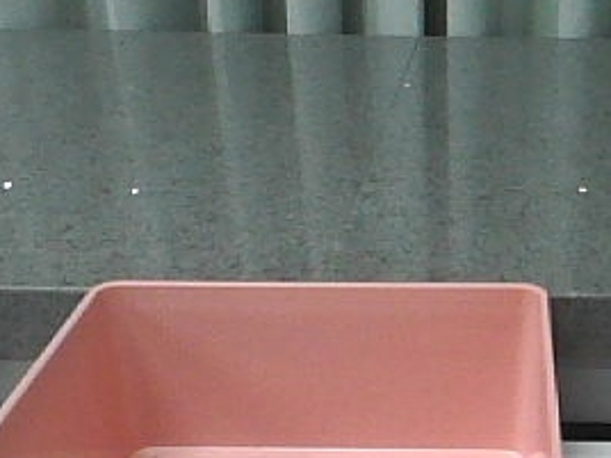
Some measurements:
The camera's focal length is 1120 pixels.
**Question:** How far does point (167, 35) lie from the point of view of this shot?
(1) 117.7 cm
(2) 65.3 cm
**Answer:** (1) 117.7 cm

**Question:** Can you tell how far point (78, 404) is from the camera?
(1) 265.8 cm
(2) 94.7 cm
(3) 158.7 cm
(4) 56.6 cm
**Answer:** (4) 56.6 cm

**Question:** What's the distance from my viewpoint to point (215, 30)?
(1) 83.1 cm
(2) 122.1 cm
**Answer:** (2) 122.1 cm

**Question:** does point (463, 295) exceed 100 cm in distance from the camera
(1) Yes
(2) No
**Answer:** (2) No

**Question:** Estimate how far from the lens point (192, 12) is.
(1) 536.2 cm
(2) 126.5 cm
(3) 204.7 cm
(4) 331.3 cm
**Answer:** (2) 126.5 cm

